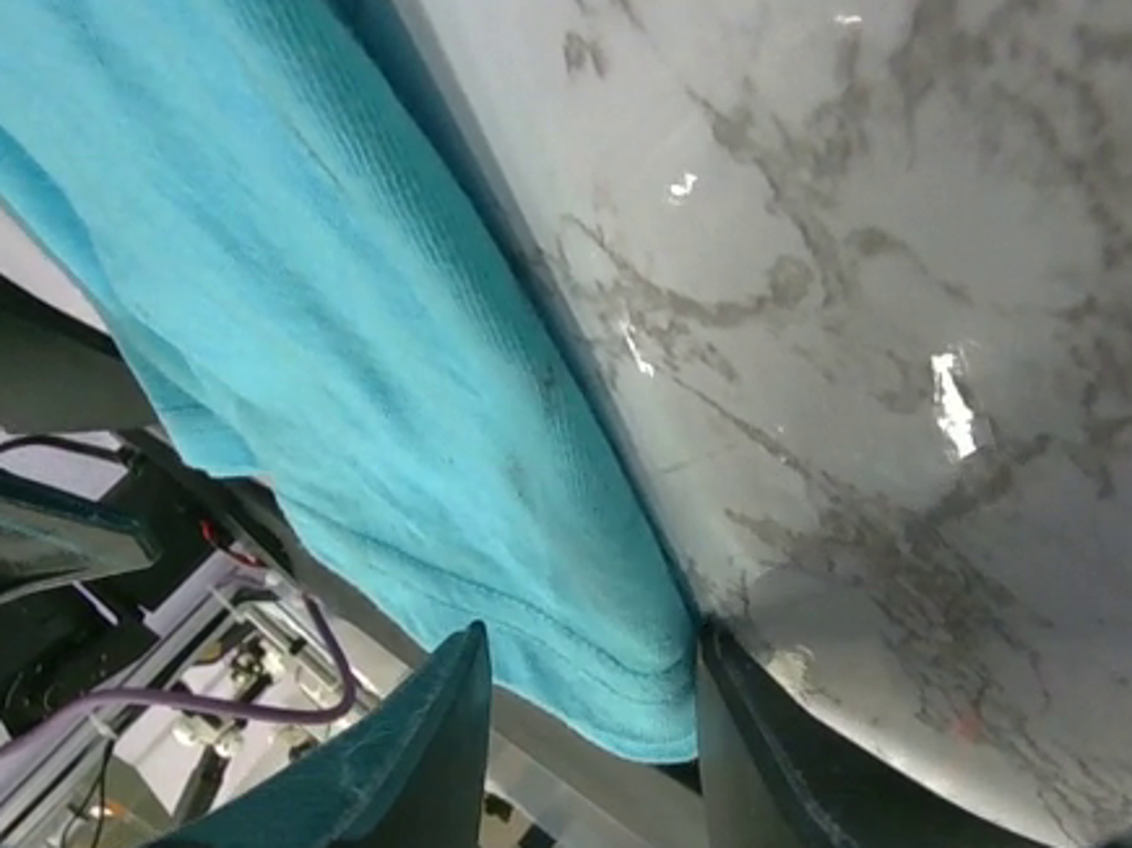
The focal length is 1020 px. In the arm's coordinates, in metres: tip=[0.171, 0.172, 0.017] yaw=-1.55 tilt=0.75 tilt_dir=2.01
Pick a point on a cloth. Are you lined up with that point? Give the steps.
Cloth: pixel (121, 50)
Where the gripper would land if it went straight down: (591, 651)
Error right in the image ≈ -0.069 m
Error up in the image ≈ 0.065 m
Image right, in the arm's axes = (cos(yaw), sin(yaw)) = (cos(-1.55), sin(-1.55)) = (0.021, -1.000)
Image up, in the arm's axes = (-sin(yaw), cos(yaw)) = (1.000, 0.021)
Move = error right × image right + error up × image up = -0.069 × (0.021, -1.000) + 0.065 × (1.000, 0.021) = (0.064, 0.070) m
Target = tip + move = (0.171, 0.172) + (0.064, 0.070) = (0.235, 0.242) m
Length of the move = √(0.064² + 0.070²) = 0.095 m
Lined up (within 0.02 m)? 0.095 ≥ 0.02, so no
